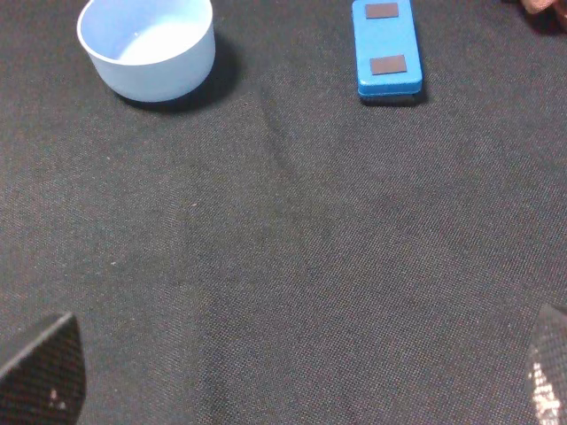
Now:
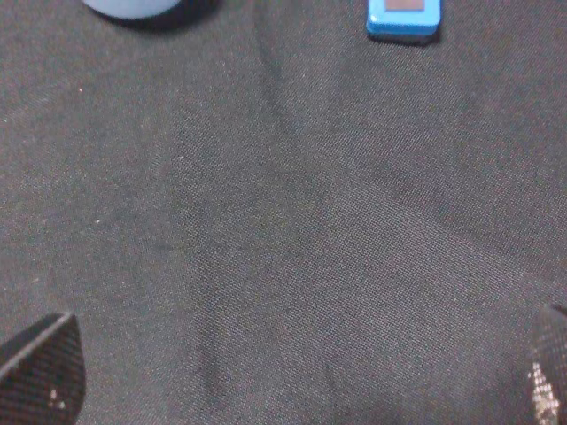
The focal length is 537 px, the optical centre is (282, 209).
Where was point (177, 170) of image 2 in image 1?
[190, 216]
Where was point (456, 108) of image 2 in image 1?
[451, 151]
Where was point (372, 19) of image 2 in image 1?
[361, 83]
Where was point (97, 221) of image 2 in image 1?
[113, 263]
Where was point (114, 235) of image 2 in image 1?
[128, 275]
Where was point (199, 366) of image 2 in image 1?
[206, 398]
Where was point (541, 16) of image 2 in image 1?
[519, 76]
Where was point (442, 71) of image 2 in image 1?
[433, 123]
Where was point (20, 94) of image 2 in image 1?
[56, 165]
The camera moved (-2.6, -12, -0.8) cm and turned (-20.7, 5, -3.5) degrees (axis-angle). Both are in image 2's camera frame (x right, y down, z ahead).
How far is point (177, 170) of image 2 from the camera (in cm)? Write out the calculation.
In image 1: (190, 216)
Lens distortion: small
With the camera's turn undone = (190, 216) rotated by (20.7, -5, 3.5) degrees = (139, 4)
Shift in y = 4 − 170 = -166 px
Pixels from centre = 4 − 209 = -205 px
Depth = (focal length × move down − pixels from centre × move ahead) ÷ shift = (537 × (-12) − (-205) × (-0.8)) ÷ (-166) = (-6444 − 164) ÷ (-166) = -6608 ÷ (-166) = 39.8 cm
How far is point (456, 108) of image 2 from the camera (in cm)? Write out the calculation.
In image 1: (451, 151)
Lens distortion: small
With the camera's turn undone = (451, 151) rotated by (20.7, -5, 3.5) degrees = (425, -48)
Shift in y = -48 − 108 = -156 px
Pixels from centre = -48 − 209 = -257 px
Depth = (focal length × move down − pixels from centre × move ahead) ÷ shift = (537 × (-12) − (-257) × (-0.8)) ÷ (-156) = (-6444 − 205.6) ÷ (-156) = -6649.6 ÷ (-156) = 42.6 cm
